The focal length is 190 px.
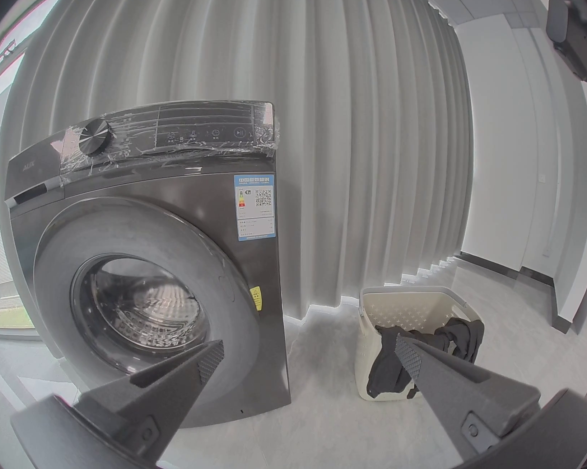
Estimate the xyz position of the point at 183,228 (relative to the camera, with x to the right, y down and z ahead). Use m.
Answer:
(-0.152, -0.010, 0.241)

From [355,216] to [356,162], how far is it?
11.18 inches

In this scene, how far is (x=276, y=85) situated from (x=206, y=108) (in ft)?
2.045

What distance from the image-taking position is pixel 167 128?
232 millimetres

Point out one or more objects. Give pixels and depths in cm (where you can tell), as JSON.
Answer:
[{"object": "small yellow sticker", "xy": [256, 297]}, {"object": "blue-and-white label sticker", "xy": [256, 206], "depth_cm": 31.2}, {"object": "round door", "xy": [140, 310], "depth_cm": 35.9}]

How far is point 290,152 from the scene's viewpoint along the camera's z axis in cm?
74.6

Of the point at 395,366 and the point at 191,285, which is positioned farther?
the point at 395,366

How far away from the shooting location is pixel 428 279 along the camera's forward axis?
1.285m

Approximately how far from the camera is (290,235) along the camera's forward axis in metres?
0.837

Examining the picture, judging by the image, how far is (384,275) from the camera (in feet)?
3.777

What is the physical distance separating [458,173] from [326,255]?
5.087 ft

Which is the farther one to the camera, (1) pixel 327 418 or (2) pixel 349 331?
(2) pixel 349 331

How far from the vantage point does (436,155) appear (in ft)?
3.760

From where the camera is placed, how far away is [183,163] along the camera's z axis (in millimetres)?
254

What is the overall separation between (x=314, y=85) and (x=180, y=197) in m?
0.843

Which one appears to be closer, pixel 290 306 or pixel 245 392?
pixel 245 392

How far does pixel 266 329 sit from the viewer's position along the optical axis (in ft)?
1.223

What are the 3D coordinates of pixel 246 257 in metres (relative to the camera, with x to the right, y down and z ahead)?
(-0.084, 0.040, 0.325)
